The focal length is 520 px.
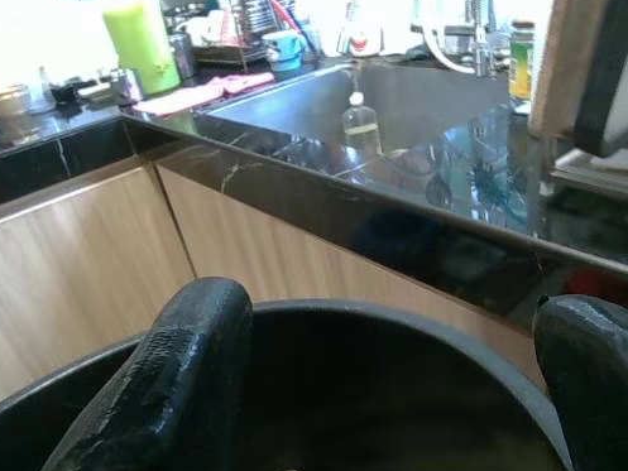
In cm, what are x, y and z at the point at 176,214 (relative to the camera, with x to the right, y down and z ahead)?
(-29.3, -4.6, 112.2)

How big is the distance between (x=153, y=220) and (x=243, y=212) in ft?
1.197

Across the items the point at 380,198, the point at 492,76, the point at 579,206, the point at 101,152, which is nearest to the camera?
the point at 579,206

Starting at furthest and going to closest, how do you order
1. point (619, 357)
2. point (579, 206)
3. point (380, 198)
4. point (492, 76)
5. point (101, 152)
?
point (101, 152) > point (492, 76) > point (380, 198) > point (579, 206) > point (619, 357)

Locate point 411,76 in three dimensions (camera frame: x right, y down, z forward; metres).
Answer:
(0.178, -0.292, 0.941)

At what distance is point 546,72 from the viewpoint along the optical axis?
0.319m

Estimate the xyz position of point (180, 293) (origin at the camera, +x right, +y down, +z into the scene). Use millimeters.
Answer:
(-24, 10, 93)

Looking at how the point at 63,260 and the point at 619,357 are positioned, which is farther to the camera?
the point at 63,260

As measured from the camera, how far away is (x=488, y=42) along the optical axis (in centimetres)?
86.8

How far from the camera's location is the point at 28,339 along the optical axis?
1067 millimetres

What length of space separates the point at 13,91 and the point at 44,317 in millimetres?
504

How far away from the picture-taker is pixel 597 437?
77 millimetres

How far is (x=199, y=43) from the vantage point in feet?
4.574

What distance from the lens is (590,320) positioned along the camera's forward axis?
0.263 feet

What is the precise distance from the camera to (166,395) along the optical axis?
0.209 ft

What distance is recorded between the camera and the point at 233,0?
1303 mm

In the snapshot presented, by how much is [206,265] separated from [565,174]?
83.8 cm

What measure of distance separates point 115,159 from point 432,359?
0.971m

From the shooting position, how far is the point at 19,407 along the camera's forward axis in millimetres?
268

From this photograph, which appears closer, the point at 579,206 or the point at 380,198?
the point at 579,206

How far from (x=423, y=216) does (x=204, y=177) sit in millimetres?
528

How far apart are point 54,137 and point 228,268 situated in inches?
15.96

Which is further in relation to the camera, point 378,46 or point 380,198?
point 378,46
